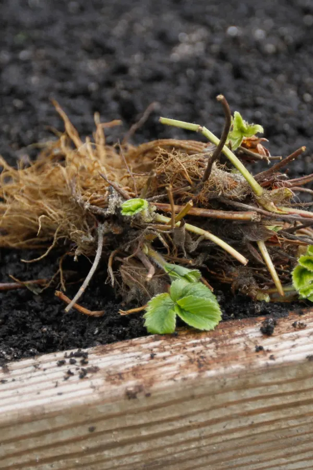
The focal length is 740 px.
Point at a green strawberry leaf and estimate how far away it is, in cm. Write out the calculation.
Location: (199, 312)
Edges: (178, 305), (220, 319)
Size in pixels = sqrt((220 - 178)^2 + (319 - 305)^2) = 44 px
Actual size ≈ 2.1 cm
Distance = focal length * actual size / size in pixels = 740 * 2.1 / 44 = 35.3 cm
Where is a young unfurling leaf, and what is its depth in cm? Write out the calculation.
Location: (241, 130)
Edges: (228, 141), (259, 124)
Size in pixels = sqrt((259 - 228)^2 + (141 - 124)^2) = 35 px
Actual size ≈ 1.8 cm
Distance = focal length * actual size / size in pixels = 740 * 1.8 / 35 = 38.1 cm
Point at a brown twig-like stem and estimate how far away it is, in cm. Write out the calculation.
Location: (212, 213)
Edges: (153, 204), (260, 218)
Size in pixels = sqrt((260 - 153)^2 + (218 - 204)^2) = 108 px
Actual size ≈ 5.5 cm
Distance = focal length * actual size / size in pixels = 740 * 5.5 / 108 = 37.7 cm
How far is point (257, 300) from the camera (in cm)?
38.3
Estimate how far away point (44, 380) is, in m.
0.335
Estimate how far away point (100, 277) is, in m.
0.429
